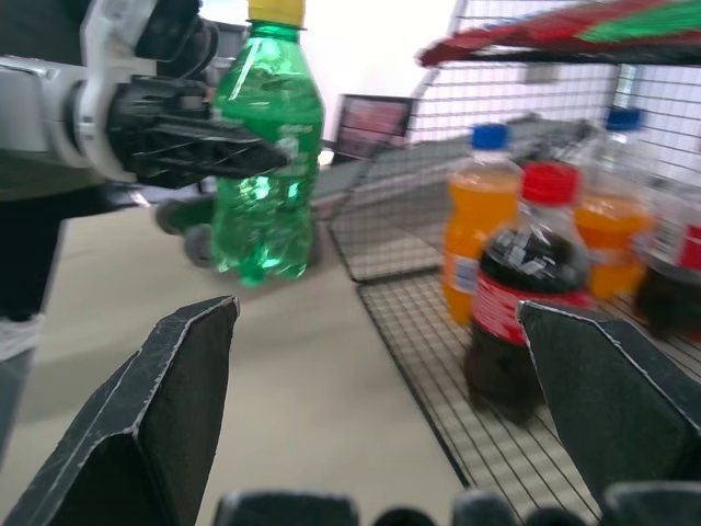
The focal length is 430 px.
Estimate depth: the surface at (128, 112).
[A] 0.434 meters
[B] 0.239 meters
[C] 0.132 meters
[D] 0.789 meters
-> B
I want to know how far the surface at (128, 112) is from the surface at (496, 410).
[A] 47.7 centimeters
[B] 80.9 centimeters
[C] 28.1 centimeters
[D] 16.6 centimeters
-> C
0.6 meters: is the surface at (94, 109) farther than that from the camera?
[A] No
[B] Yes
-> A
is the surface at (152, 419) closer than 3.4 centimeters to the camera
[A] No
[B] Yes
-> A
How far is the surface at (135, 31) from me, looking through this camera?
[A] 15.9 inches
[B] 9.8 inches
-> B
